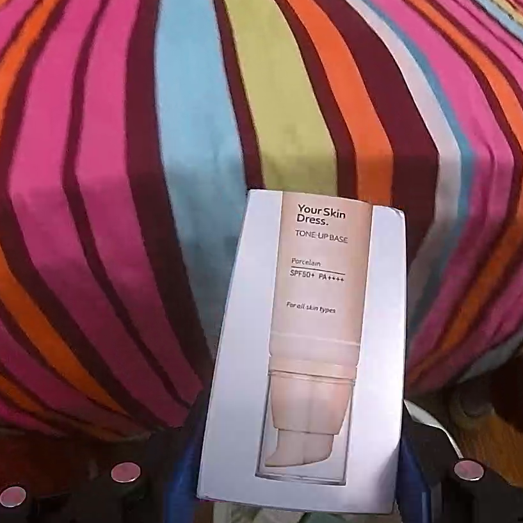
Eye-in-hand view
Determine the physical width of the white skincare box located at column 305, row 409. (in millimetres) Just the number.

45

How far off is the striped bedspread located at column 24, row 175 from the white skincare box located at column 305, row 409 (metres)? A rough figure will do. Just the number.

0.14

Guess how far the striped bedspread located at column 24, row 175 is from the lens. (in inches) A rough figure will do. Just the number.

5

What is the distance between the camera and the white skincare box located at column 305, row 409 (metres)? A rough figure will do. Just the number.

0.09

